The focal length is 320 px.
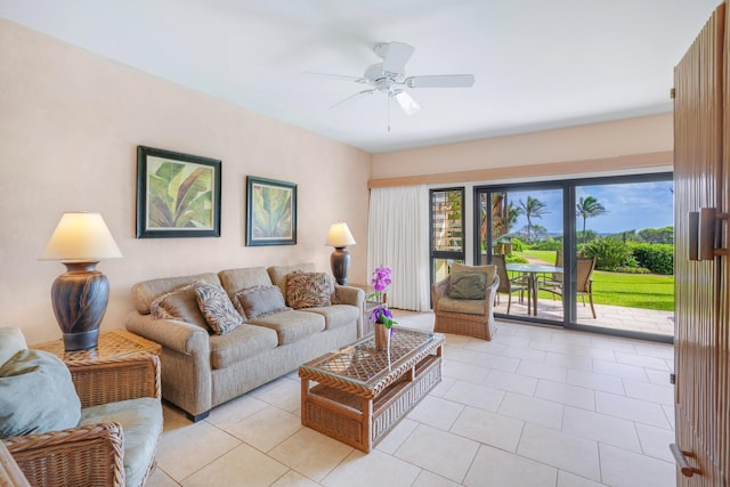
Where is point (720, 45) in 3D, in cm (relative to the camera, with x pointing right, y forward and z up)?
(98, 89, 55)

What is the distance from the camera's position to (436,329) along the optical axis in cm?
434

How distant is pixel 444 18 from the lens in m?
2.15

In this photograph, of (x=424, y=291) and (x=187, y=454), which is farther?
(x=424, y=291)

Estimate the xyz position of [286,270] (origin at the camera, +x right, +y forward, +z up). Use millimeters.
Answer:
(-939, 3885, -329)

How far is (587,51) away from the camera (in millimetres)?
2531

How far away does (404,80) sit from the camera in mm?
2619

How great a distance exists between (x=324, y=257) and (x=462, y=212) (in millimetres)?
2275

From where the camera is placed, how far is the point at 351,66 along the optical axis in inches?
109

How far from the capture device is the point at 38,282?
2.31m

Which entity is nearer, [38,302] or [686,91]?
[686,91]

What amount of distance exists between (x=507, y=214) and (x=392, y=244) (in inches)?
73.5

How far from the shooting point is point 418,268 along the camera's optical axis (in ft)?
17.6

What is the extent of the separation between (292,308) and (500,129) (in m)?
3.64

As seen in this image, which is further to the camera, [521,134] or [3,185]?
[521,134]

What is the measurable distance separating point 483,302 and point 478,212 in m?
1.58

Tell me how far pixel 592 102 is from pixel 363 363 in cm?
366

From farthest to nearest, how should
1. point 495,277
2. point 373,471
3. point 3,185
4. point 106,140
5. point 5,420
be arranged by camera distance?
point 495,277, point 106,140, point 3,185, point 373,471, point 5,420

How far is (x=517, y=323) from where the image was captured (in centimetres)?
470

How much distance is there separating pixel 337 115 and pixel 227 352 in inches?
114

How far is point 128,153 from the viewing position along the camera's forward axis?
9.00ft

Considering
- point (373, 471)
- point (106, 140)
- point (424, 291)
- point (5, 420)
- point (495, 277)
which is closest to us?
point (5, 420)

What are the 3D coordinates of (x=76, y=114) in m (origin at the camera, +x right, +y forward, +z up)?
(-2.20, 2.46, 0.98)
